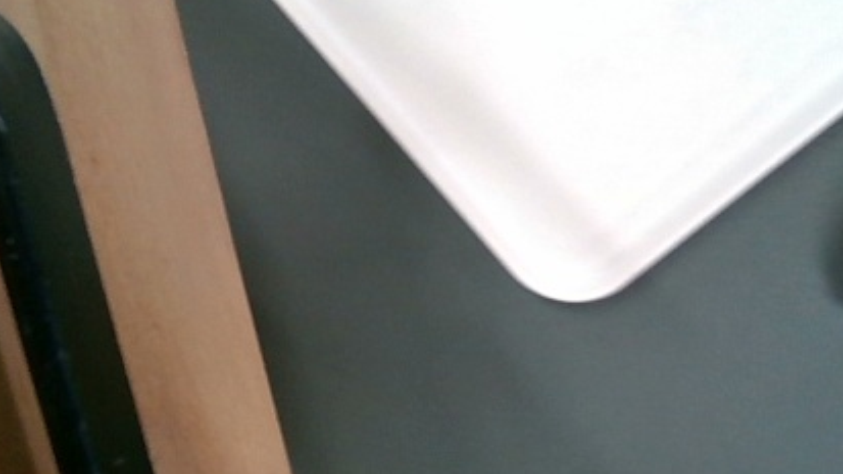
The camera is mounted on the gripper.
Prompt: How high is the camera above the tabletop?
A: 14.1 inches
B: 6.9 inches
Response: A

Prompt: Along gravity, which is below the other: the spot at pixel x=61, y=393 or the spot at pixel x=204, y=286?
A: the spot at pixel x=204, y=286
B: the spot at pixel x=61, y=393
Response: A

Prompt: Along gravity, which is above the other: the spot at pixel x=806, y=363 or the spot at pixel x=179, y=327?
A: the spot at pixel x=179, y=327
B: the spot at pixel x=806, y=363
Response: A

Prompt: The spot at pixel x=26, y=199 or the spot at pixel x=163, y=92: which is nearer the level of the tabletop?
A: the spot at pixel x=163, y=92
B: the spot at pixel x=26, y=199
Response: A

